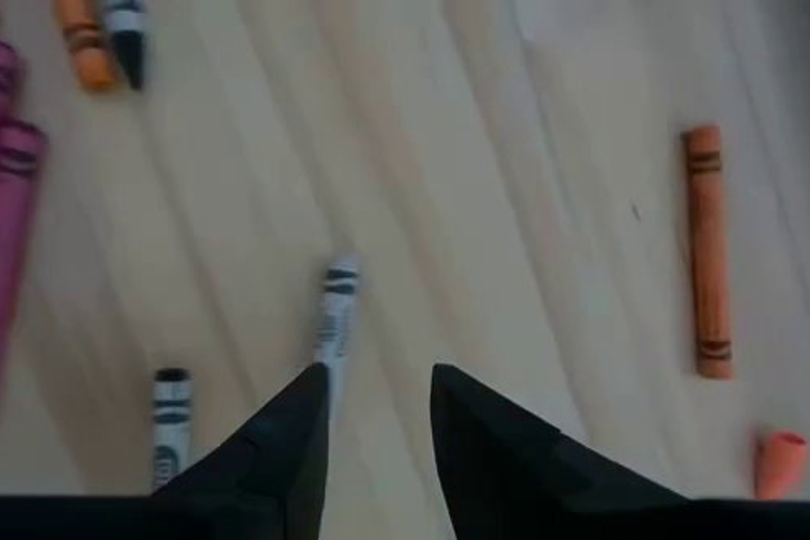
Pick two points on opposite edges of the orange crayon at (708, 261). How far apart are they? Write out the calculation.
Physical span ≈ 8.1 cm
Edge pixels: (701, 127), (715, 377)
Span in the image = √((715 - 701)² + (377 - 127)²) = 250 px
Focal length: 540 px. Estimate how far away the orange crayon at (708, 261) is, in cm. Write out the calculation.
Depth = focal length · physical span / span in the image = 540 · 8.1 / 250 = 17.5 cm
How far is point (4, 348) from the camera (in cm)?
13.5
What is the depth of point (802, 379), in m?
0.181
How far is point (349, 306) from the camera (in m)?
0.152
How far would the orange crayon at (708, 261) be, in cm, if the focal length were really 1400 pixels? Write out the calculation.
Depth = focal length · physical span / span in the image = 1400 · 8.1 / 250 = 45.4 cm
